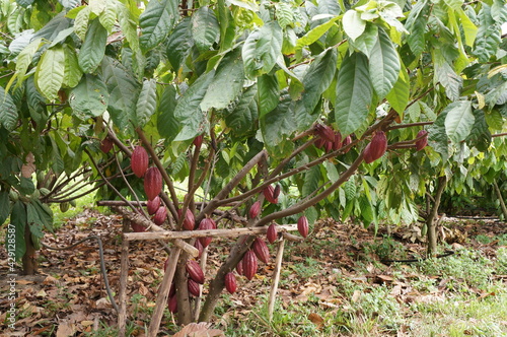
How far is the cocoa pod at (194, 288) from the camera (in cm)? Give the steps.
Edge pixels: (192, 279), (193, 296)
Real size ≈ 7.8 cm
Apparent size = √((193 - 192)² + (296 - 279)²) = 17 px
Focal length ≈ 430 px
Depth = focal length × real size / apparent size = 430 × 7.8 / 17 = 197.3 cm
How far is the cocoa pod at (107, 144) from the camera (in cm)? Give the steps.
Edge pixels: (101, 150), (111, 140)
Real size ≈ 5.6 cm
Apparent size = √((111 - 101)² + (150 - 140)²) = 14 px
Depth = focal length × real size / apparent size = 430 × 5.6 / 14 = 172.0 cm
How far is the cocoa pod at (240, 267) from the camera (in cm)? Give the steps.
Edge pixels: (240, 260), (241, 275)
Real size ≈ 7.9 cm
Apparent size = √((241 - 240)² + (275 - 260)²) = 15 px
Depth = focal length × real size / apparent size = 430 × 7.9 / 15 = 226.5 cm
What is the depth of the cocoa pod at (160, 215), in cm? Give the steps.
Edge pixels: (166, 207), (155, 224)
Real size ≈ 8.6 cm
Apparent size = √((166 - 155)² + (224 - 207)²) = 20 px
Depth = focal length × real size / apparent size = 430 × 8.6 / 20 = 184.9 cm
